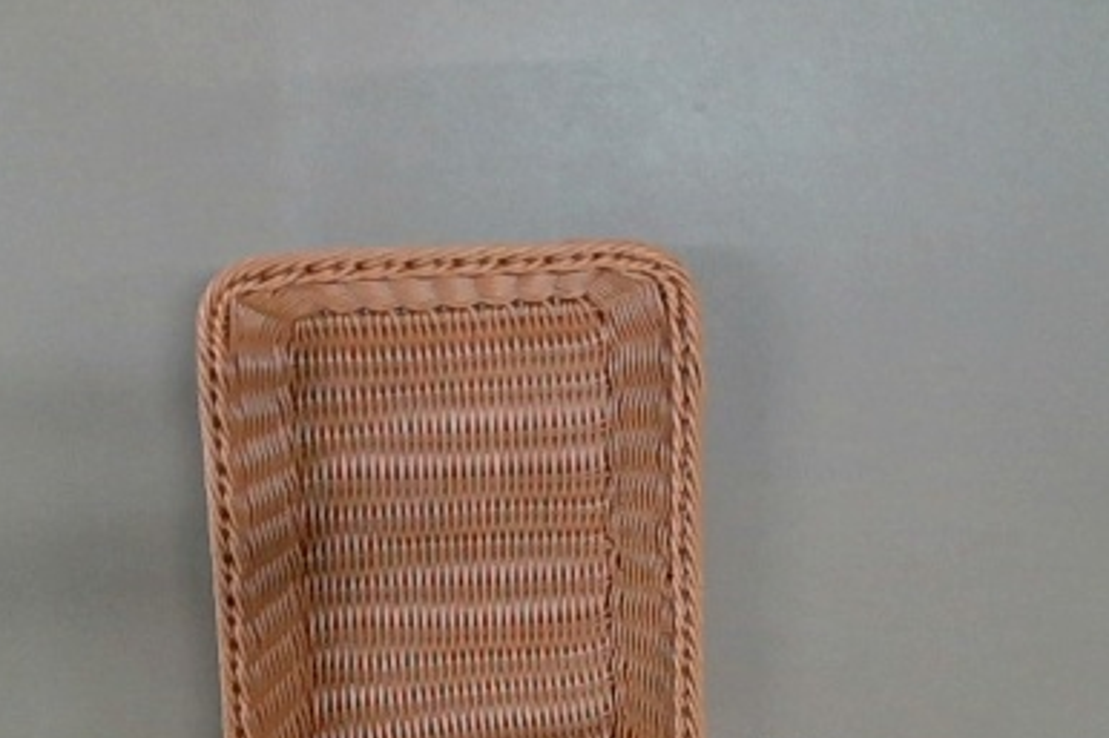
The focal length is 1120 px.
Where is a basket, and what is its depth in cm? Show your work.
Location: (452, 432)
Opposite edges: (216, 585), (698, 561)
Span in the image = sqrt((698 - 216)**2 + (585 - 561)**2) = 483 px
True span ~ 24.1 cm
Distance = focal length * true span / span in the image = 1120 * 24.1 / 483 = 55.9 cm
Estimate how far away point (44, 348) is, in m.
0.59
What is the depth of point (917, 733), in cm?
63.8
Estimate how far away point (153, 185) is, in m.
0.58
